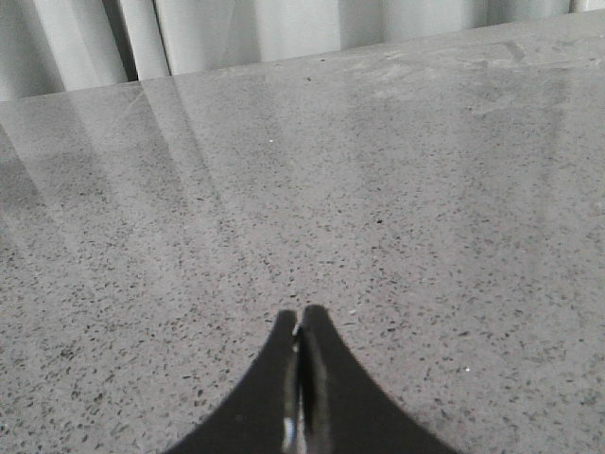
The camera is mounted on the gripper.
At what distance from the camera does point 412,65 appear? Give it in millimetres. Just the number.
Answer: 508
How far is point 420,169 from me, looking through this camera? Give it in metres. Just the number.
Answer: 0.308
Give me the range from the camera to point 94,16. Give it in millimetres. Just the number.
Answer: 587
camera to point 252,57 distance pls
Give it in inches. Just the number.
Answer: 24.9
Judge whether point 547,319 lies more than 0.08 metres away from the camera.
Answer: Yes
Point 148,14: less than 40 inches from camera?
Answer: Yes
